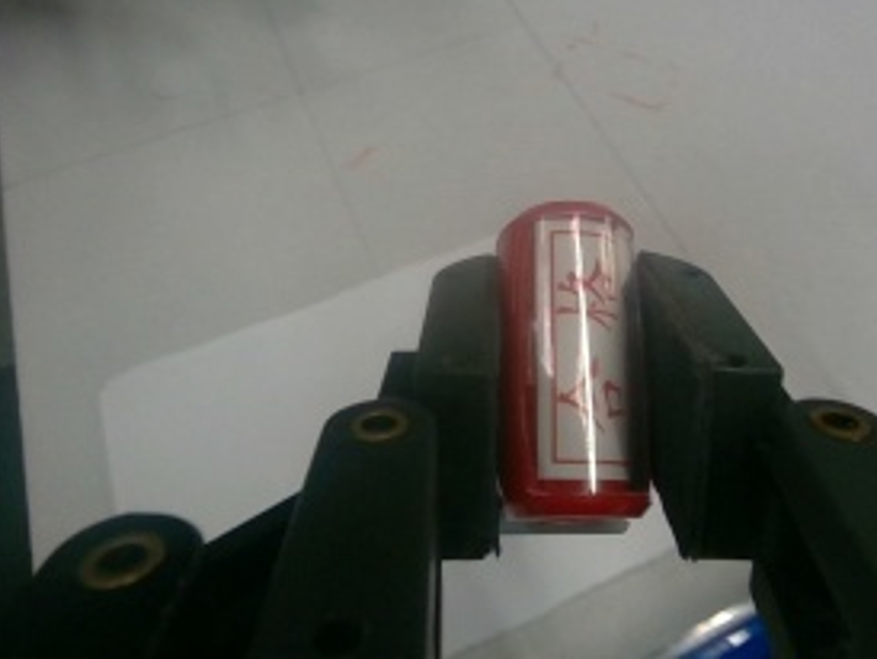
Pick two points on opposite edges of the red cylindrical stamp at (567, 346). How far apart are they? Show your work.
Actual size ≈ 4.5 cm
Edge pixels: (559, 202), (577, 519)
Size in the image = sqrt((577 - 559)^2 + (519 - 202)^2) = 318 px
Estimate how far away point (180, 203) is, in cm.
23.1
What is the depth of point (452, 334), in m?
0.084
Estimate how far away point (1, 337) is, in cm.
88.4
